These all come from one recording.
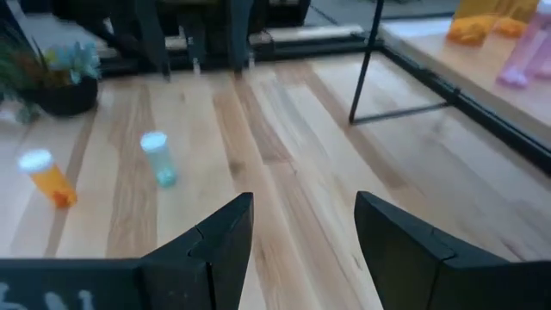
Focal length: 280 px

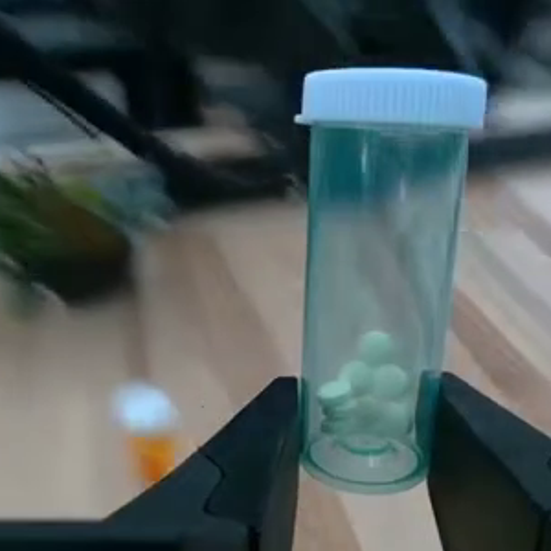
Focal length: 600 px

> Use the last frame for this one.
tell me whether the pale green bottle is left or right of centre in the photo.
right
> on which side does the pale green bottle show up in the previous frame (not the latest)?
left
